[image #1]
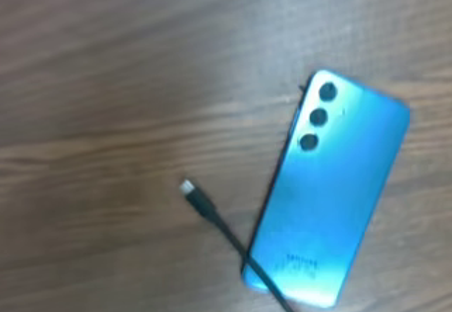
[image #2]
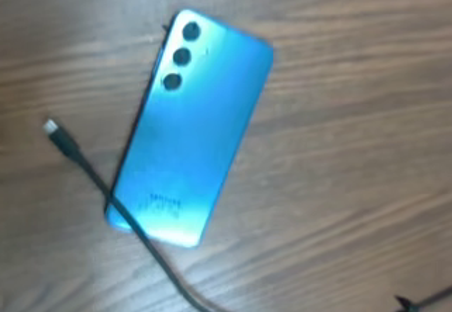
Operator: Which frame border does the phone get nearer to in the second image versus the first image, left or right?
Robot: left
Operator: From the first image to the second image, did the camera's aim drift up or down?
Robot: down
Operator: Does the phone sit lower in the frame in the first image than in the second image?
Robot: yes
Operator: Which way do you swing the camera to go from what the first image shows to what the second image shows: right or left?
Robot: right
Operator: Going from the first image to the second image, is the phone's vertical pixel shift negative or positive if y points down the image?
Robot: negative
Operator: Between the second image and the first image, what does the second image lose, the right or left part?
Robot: left
